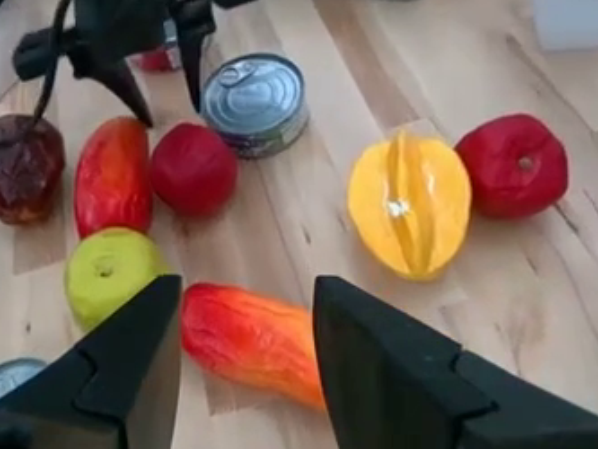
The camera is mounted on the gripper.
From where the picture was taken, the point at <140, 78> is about 54 centimetres away.
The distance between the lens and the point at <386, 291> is 40 centimetres.
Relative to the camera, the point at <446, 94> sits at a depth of 49 centimetres.
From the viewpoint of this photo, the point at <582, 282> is 39 centimetres away.
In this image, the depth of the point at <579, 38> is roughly 48 centimetres.
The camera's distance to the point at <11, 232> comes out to 45 centimetres.
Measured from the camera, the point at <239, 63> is 48 centimetres away.
